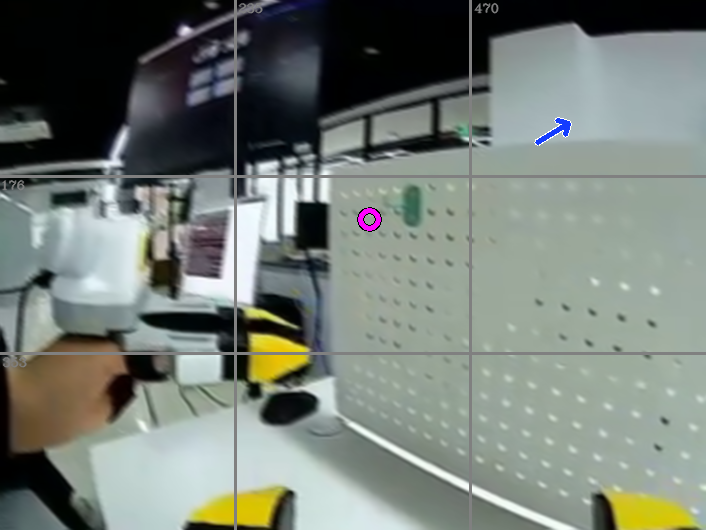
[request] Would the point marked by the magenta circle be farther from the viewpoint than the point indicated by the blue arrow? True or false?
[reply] False.
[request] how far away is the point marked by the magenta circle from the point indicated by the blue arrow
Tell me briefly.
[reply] Somewhere around 2.638 m.
